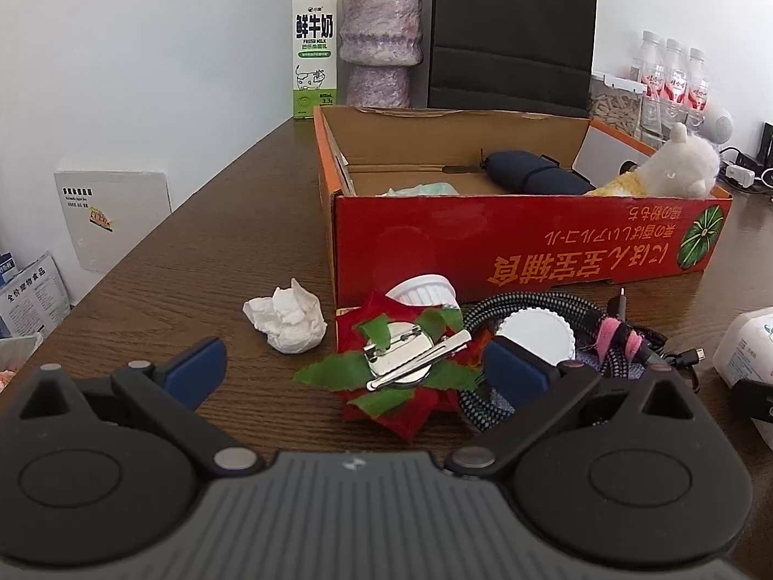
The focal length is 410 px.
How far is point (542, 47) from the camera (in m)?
0.522
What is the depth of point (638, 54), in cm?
55.5
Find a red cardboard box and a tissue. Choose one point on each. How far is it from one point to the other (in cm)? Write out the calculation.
Red cardboard box: at (490, 239), depth ≈ 20.8 cm
Tissue: at (291, 316), depth ≈ 19.6 cm
Gap across the image ≈ 10.9 cm
Depth gap = 20.8 - 19.6 = 1.2 cm
Distance = √(gap across the image² + depth gap²) = √(10.9² + 1.2²) = 11.0 cm
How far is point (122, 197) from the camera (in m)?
0.912
